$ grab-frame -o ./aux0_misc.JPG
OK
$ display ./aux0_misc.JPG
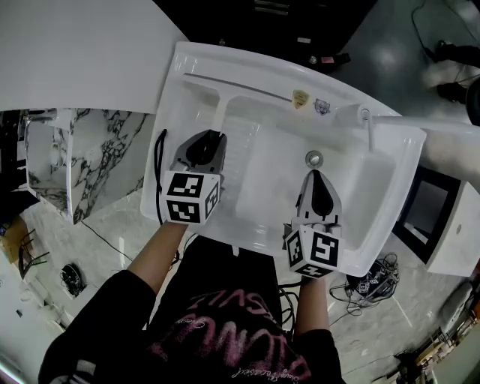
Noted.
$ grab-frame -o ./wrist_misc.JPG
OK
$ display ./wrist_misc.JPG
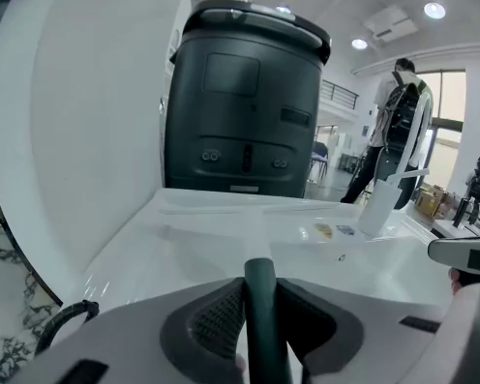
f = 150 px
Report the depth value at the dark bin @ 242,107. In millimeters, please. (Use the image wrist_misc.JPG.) 407 millimetres.
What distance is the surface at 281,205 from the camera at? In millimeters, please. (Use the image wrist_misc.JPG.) Maybe 275 millimetres.
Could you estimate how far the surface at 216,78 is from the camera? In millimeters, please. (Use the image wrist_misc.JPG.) It's about 373 millimetres away.
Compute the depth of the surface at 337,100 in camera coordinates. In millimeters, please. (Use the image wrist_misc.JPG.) The depth is 4495 millimetres.
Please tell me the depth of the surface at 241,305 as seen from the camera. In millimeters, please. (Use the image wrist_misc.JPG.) The surface at 241,305 sits about 89 millimetres away.
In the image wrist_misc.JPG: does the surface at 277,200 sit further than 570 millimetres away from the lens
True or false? false
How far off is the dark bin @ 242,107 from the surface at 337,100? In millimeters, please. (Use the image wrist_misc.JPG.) It's about 6453 millimetres.
